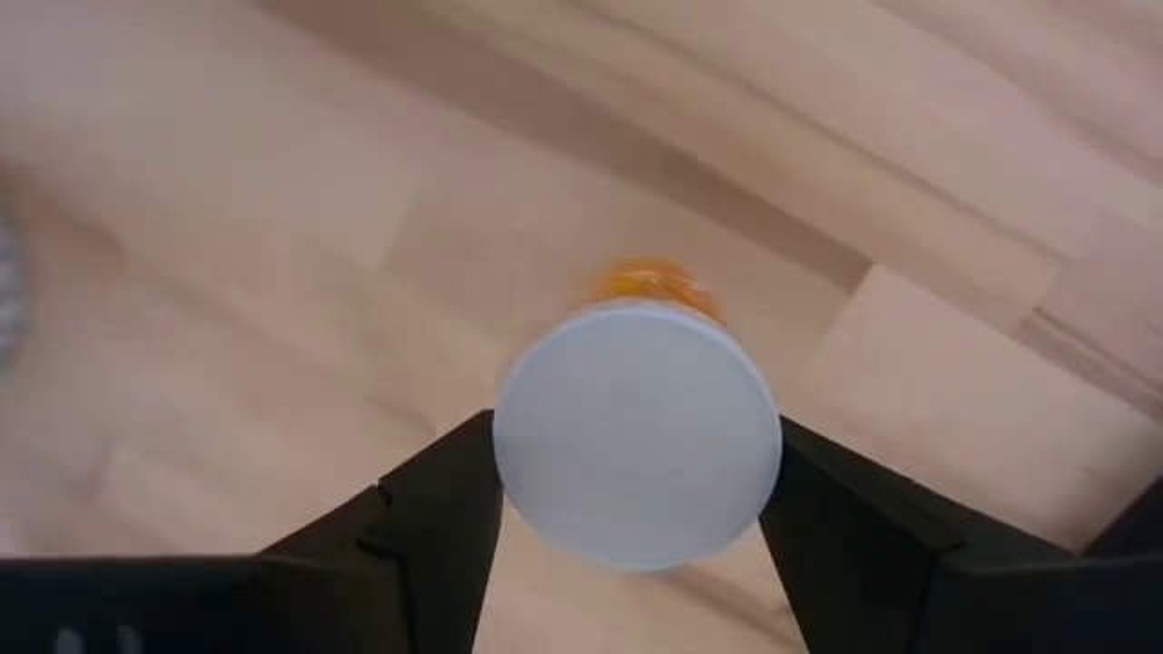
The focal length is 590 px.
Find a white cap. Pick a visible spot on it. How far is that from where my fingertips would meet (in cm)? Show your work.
Where the fingertips would meet: at (634, 431), depth ~ 10.9 cm
White cap: at (636, 420), depth ~ 9.0 cm
Ahead = object depth - fingertip depth = 9.0 - 10.9 = -1.9 cm
Right of the fingertips ~ -0.1 cm
Down from the fingertips ~ -0.5 cm
Straight-line distance = sqrt(ahead**2 + right**2 + down**2) = sqrt((-1.9)**2 + (-0.1)**2 + (-0.5)**2) = 2.0 cm
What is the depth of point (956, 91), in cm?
17.8
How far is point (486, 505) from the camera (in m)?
0.087
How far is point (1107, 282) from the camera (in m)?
0.184
